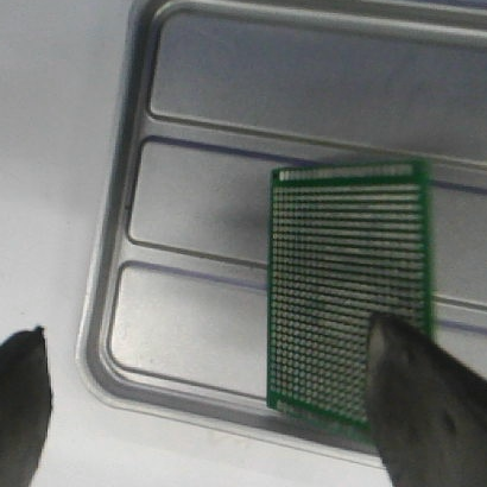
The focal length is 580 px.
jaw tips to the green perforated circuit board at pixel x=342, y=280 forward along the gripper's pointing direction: 6.4 centimeters.
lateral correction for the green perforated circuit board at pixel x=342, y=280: Right.
